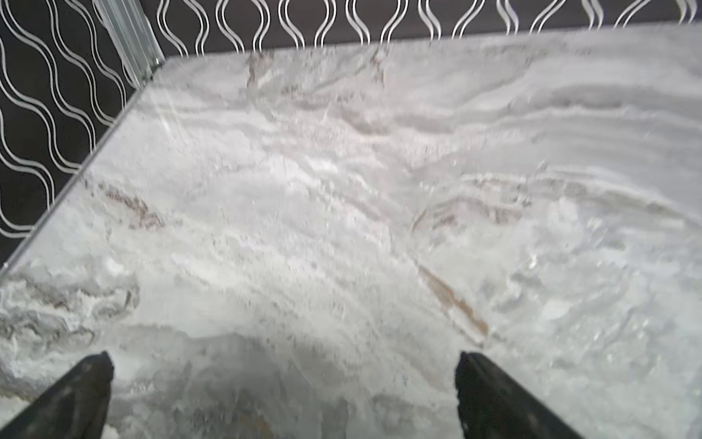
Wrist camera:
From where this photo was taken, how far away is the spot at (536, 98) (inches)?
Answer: 12.6 in.
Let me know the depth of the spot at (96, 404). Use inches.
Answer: 3.4 in.
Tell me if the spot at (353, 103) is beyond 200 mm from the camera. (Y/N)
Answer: Y.
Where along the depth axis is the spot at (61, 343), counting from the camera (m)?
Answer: 0.191 m.
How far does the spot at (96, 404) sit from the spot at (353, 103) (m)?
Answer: 0.290 m.
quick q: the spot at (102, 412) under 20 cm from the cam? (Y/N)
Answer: Y.
